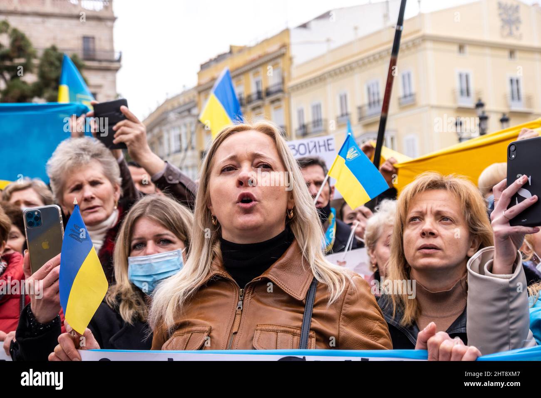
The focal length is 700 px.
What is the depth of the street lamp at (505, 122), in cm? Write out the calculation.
Edges: (504, 113), (504, 128)
Actual span ≈ 29.5 cm
Span in the image = 128 - 113 = 15 px
Depth = focal length · actual span / span in the image = 700 · 29.5 / 15 = 1376.7 cm
